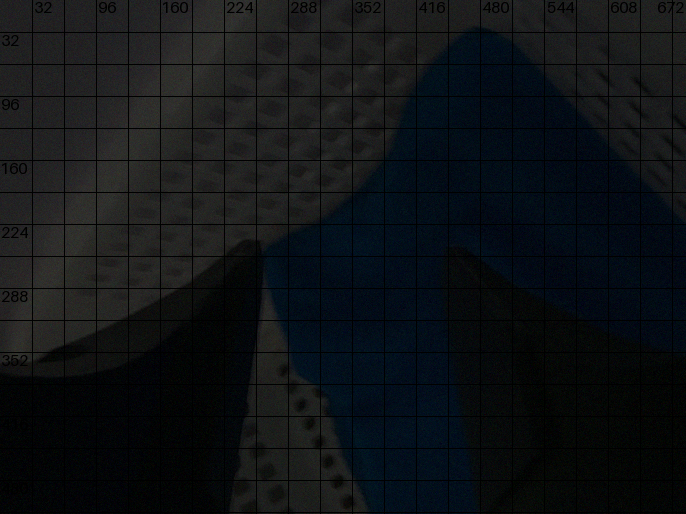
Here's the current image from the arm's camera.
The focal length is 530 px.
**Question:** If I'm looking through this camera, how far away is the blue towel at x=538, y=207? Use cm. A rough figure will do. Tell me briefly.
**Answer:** 15 centimetres from the camera.

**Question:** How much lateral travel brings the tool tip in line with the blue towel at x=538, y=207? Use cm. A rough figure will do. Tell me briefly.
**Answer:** From here, 5 centimetres right.

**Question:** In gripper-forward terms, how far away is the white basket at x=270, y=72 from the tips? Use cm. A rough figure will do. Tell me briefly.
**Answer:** The white basket at x=270, y=72 is 6 centimetres ahead.

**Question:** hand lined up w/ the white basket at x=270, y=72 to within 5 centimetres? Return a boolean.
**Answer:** true

